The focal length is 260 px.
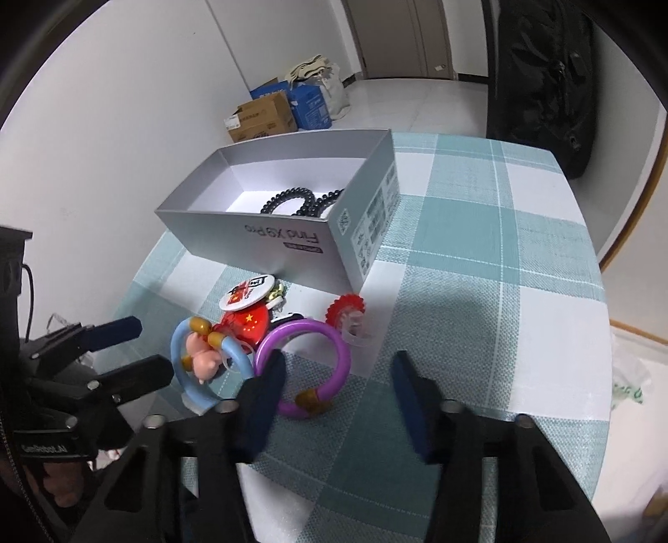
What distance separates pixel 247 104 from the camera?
928 millimetres

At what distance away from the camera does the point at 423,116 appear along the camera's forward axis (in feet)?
3.744

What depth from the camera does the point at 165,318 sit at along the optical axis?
0.616 ft

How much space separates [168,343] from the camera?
0.171 m

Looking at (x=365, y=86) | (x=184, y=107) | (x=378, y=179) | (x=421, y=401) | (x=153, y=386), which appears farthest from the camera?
(x=365, y=86)

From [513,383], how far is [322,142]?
0.660 ft

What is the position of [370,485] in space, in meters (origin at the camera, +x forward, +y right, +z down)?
(0.094, 0.014, 0.092)

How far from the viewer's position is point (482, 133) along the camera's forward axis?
95.3cm

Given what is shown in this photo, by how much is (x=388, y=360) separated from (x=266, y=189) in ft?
0.682

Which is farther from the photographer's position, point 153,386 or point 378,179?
point 378,179

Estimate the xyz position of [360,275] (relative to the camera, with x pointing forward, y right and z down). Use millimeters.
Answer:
(148, 11, -8)

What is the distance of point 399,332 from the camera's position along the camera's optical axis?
0.442 feet

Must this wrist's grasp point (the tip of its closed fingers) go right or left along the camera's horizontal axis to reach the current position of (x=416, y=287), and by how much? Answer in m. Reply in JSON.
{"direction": "right", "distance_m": 0.044}

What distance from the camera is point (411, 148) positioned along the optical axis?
23.6cm

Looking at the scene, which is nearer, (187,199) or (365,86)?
(187,199)

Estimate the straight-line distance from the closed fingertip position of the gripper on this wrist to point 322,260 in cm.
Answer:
5.2

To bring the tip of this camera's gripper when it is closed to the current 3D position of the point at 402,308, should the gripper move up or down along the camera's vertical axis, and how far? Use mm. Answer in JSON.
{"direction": "up", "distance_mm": 26}

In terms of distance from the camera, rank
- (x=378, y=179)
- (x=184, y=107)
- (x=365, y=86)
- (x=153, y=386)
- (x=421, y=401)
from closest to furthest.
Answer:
(x=421, y=401), (x=153, y=386), (x=378, y=179), (x=184, y=107), (x=365, y=86)

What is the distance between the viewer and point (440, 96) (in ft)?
4.282

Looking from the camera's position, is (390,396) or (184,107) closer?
(390,396)

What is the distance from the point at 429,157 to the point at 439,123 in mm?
1202

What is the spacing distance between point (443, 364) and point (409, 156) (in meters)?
0.205

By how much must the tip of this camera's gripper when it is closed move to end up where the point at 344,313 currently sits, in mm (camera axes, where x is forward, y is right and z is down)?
(1, 1, -24)

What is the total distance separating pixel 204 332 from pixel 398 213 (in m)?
0.155

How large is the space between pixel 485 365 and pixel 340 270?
0.090m

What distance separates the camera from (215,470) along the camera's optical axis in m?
0.045

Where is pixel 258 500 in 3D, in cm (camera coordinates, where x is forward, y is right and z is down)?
(9.7, -4.4, 11.2)
